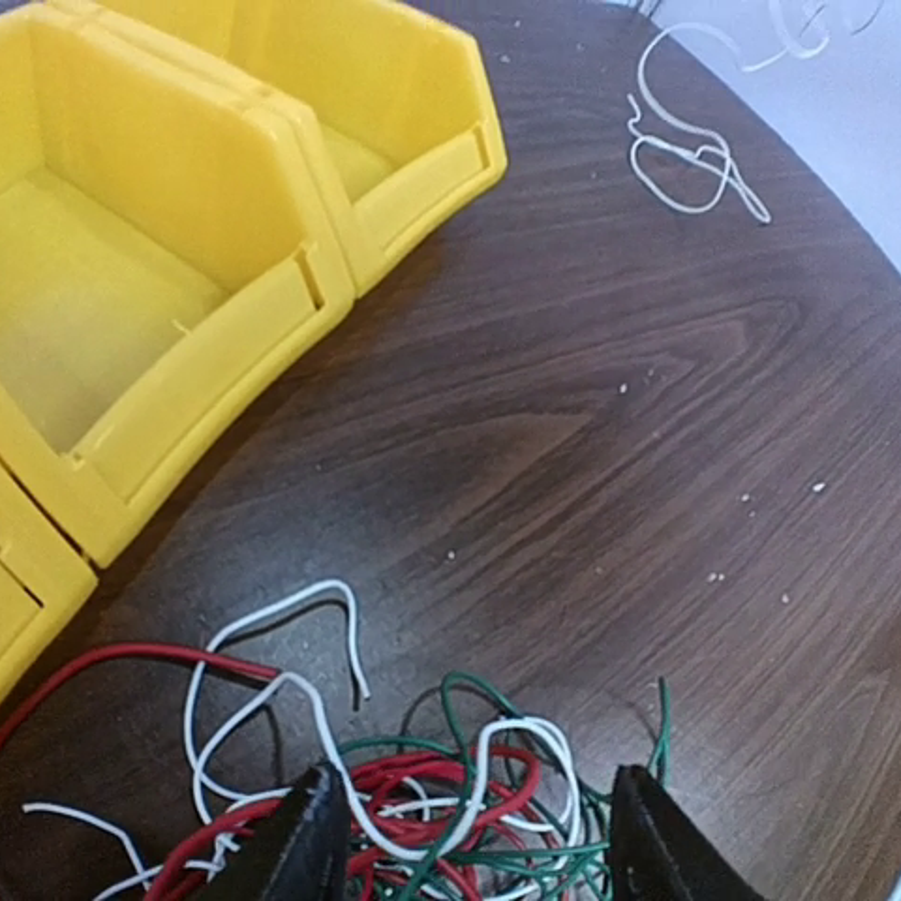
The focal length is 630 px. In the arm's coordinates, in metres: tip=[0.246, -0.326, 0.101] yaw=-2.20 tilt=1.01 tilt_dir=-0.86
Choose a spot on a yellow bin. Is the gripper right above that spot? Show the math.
Yellow bin: at (94, 239)
Where the gripper would land: (378, 800)
Error right in the picture ≈ -0.135 m
Error up in the picture ≈ 0.181 m
Picture right, in the arm's axes = (cos(yaw), sin(yaw)) = (cos(-2.20), sin(-2.20)) = (-0.589, -0.808)
Picture up, in the arm's axes = (-sin(yaw), cos(yaw)) = (0.808, -0.589)
Move = error right · picture right + error up · picture up = -0.135 · (-0.589, -0.808) + 0.181 · (0.808, -0.589) = (0.226, 0.002) m
Target = tip + move = (0.246, -0.326) + (0.226, 0.002) = (0.472, -0.324) m
Distance to move = √(0.226² + 0.002²) = 0.226 m
Lined up (within 0.02 m)? 0.226 ≥ 0.02, so no
